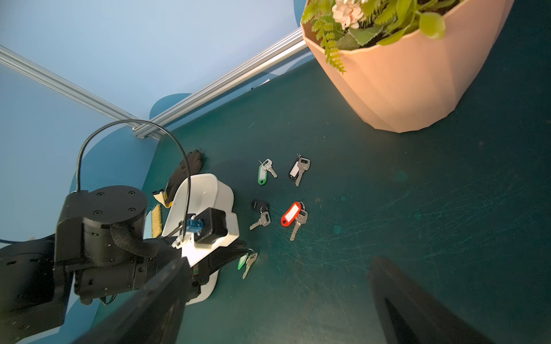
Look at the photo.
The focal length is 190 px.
Can you tell how far the red-tagged key seen at (291, 214) is from the camera? Measure in centimeters. Round it.
About 36cm.
Is the black-tagged key seen at (259, 204) still farther away than 50cm along the line the tool tip is pointing?
No.
How big is the sideways gap from the hand to the black-tagged key seen at (259, 204), and which way? Measure in centimeters. Round it.
Left: 4cm.
